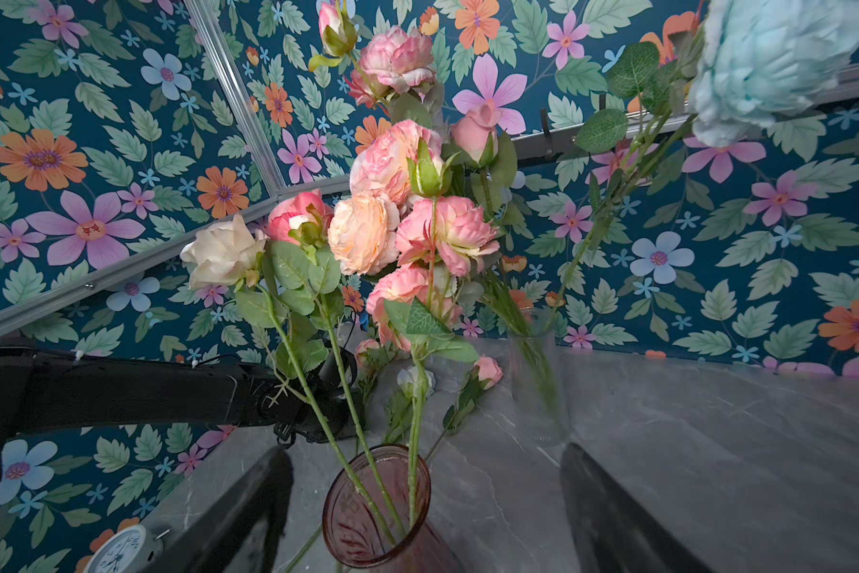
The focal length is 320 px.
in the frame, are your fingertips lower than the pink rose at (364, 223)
Yes.
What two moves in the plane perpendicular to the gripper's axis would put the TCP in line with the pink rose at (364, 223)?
Relative to where the gripper currently aims, the pink rose at (364, 223) lies 4.4 cm to the left and 0.8 cm up.
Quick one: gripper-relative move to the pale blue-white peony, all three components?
To land the fingertips on the pale blue-white peony, translate the gripper 16.3 cm to the right, 11.1 cm up and 11.2 cm forward.
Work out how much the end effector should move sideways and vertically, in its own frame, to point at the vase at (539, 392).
Aligning the claw with the vase at (539, 392) in the tool frame takes 18.1 cm to the right and 26.5 cm down.
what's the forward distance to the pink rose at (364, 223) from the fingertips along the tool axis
For the fingertips to be even with the pink rose at (364, 223), the arm must advance 19.4 cm.
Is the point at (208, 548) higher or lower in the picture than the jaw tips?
In the picture, the point at (208, 548) appears lower than the jaw tips.
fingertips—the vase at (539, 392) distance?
The distance separating the vase at (539, 392) from the fingertips is 43.6 cm.
